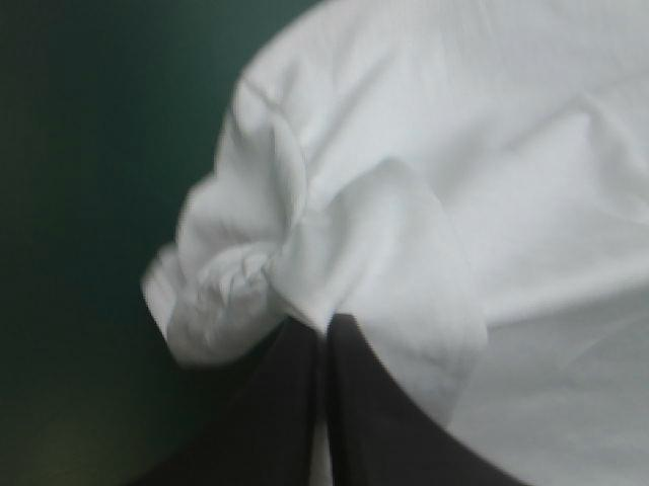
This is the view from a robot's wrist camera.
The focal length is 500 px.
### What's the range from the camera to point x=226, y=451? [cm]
6.5 cm

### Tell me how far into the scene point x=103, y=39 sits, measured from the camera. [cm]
32.0 cm

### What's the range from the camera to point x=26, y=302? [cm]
29.8 cm

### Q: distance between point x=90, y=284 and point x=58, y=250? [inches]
1.1 in

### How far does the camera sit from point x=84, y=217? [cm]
30.5 cm

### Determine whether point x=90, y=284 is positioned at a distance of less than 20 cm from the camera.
no

